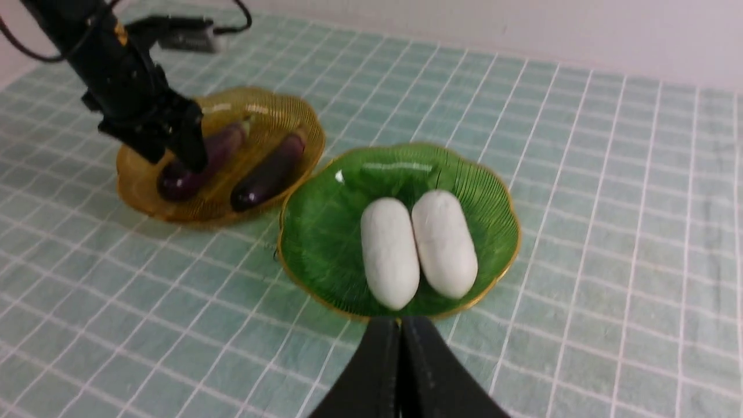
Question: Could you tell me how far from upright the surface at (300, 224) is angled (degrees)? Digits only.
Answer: 37

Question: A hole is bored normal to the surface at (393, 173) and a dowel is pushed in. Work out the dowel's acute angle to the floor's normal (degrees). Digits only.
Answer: 37

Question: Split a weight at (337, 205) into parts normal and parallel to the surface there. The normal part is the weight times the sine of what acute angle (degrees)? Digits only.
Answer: 53

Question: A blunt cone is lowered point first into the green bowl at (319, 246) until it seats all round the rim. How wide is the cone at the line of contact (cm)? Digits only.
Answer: 23.2

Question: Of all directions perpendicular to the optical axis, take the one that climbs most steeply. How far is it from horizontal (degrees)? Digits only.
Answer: 45

